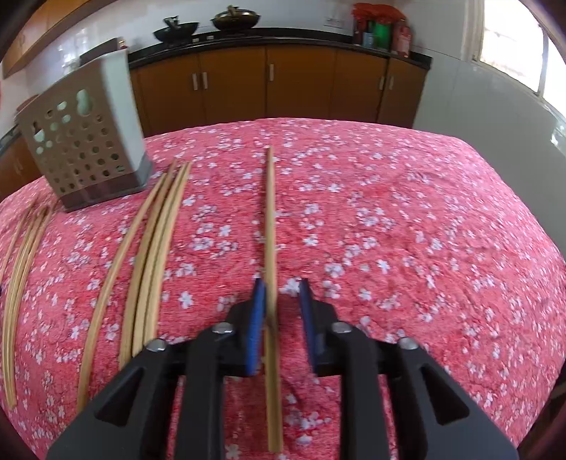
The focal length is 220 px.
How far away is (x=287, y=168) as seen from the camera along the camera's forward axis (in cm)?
21.4

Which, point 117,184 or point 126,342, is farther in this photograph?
point 117,184

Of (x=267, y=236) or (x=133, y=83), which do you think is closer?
(x=267, y=236)

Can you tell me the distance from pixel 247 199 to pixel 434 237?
0.166m

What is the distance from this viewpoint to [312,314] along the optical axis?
3.41 inches

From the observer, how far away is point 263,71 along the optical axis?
101.1 centimetres

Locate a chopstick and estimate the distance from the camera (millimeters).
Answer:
(271, 220), 163 millimeters

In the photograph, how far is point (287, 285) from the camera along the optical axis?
5.14 inches

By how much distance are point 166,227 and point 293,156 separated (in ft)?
0.486

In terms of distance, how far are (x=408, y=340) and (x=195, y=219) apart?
0.161 m

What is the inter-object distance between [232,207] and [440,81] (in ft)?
5.632

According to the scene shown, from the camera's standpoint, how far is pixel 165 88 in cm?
94.8

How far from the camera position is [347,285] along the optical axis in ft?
0.430

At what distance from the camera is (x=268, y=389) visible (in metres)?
0.090

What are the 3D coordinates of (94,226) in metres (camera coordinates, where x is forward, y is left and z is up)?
(0.152, 0.179, 0.004)

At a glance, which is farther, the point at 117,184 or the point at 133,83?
the point at 133,83

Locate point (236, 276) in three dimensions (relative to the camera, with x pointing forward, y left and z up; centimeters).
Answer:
(13.3, 2.9, -2.9)

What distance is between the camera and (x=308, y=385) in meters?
0.092
